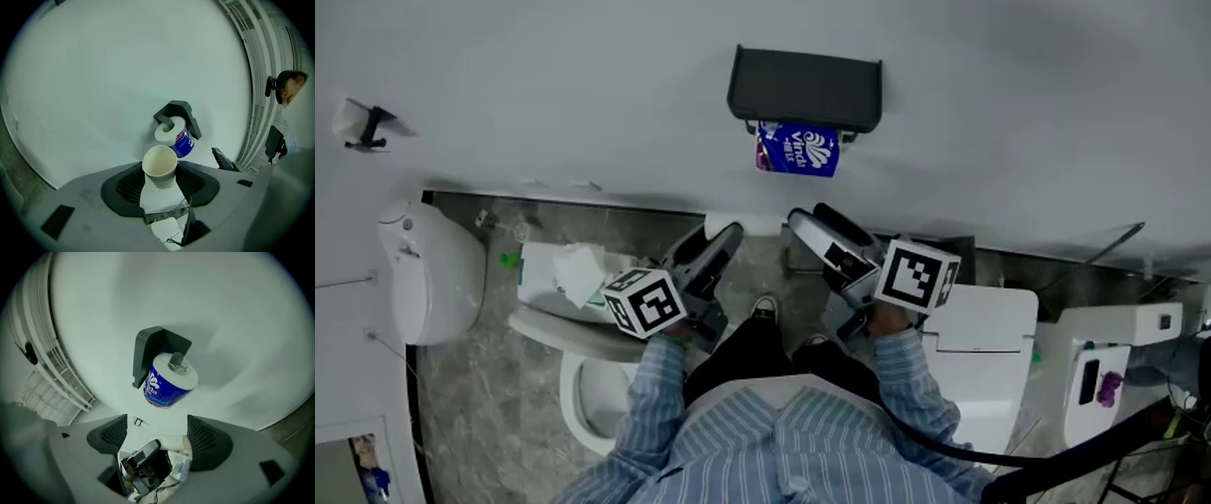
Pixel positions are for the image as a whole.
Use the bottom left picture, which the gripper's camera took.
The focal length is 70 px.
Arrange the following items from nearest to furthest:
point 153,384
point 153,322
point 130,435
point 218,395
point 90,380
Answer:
1. point 153,384
2. point 153,322
3. point 218,395
4. point 90,380
5. point 130,435

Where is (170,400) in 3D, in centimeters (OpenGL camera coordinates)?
(2.5, -4.3, -14.0)

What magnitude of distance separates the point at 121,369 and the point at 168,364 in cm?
30.2

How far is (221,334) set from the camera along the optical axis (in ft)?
0.400

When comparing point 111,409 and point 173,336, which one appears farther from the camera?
point 111,409

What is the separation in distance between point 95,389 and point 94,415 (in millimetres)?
1327

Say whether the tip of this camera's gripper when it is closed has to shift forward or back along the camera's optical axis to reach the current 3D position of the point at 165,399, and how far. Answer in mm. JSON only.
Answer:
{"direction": "forward", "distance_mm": 32}

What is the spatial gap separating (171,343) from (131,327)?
13.2 cm

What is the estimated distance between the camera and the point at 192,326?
13.9cm

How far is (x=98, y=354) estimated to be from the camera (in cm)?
35.3

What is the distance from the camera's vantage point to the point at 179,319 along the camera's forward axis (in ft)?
0.460

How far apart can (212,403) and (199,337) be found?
0.277 meters

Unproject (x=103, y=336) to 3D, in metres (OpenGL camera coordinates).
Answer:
(-0.228, 0.182, -0.250)

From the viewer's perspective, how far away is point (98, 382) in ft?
2.267

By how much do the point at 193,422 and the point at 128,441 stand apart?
227.2cm

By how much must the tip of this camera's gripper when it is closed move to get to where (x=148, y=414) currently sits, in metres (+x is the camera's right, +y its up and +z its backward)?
(-0.082, -0.301, -0.582)

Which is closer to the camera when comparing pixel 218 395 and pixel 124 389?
pixel 218 395

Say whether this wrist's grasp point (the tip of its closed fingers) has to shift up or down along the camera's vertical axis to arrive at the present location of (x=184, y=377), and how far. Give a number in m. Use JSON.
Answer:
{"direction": "up", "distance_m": 0.055}

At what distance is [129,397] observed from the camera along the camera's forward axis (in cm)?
57.1

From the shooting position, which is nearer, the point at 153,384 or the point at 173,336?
the point at 153,384

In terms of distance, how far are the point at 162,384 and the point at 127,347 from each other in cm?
21.5

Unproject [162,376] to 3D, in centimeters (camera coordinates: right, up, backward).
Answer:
(0.8, 0.3, -11.3)

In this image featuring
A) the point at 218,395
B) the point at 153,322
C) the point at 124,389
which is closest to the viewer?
the point at 153,322

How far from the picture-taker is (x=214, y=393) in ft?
0.771

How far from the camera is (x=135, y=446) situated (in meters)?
1.476

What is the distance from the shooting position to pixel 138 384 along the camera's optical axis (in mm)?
204

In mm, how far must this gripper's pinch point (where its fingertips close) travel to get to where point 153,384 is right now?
50
